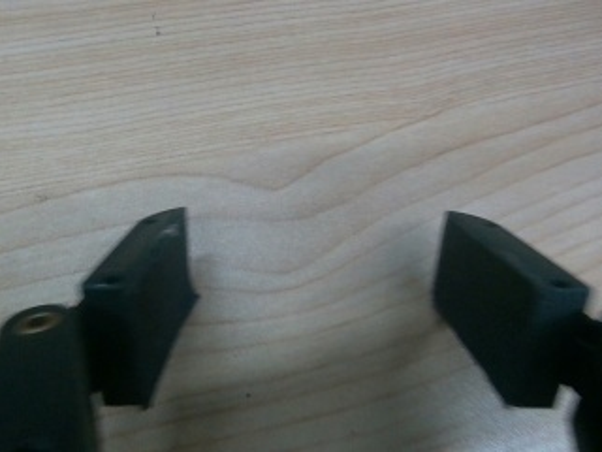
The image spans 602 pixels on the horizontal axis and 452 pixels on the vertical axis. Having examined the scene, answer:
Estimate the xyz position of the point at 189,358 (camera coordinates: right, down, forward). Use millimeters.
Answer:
(-27, 32, 97)

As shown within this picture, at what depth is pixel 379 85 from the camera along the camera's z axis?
0.135 metres

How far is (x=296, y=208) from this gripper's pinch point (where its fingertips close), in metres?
0.013

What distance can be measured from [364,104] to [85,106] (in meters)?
0.088

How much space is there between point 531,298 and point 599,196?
0.079 m

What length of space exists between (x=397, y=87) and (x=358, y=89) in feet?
0.043

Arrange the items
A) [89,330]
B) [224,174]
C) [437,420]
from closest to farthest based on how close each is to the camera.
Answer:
[89,330] < [437,420] < [224,174]

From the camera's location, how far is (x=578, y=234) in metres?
0.118

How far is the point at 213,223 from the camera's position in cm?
11.1

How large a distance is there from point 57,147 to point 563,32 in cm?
17.6

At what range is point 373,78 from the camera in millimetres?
136

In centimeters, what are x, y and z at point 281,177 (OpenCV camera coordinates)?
(-0.6, -1.4, 11.8)

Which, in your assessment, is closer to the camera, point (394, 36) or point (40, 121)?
point (40, 121)

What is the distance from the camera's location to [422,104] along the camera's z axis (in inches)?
5.24

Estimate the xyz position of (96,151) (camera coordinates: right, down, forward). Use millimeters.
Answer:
(-61, -22, 118)

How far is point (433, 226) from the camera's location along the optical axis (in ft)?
0.380

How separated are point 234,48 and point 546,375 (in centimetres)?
12.6

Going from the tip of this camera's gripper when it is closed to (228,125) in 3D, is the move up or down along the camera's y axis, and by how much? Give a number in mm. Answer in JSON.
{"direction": "up", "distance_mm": 38}

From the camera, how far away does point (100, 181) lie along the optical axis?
0.114m

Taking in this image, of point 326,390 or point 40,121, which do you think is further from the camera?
point 40,121

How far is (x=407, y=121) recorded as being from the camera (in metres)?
0.130

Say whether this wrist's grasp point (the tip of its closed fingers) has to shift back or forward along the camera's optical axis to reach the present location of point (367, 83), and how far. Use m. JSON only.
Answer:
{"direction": "forward", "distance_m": 0.022}

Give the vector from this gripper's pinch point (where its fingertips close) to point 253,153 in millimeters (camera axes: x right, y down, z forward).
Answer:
(-18, -28, 8)

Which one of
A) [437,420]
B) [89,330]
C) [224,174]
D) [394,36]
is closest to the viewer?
[89,330]

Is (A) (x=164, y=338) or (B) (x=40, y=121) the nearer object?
(A) (x=164, y=338)

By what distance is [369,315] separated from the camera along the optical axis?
0.343ft

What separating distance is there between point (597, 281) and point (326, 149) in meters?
0.081
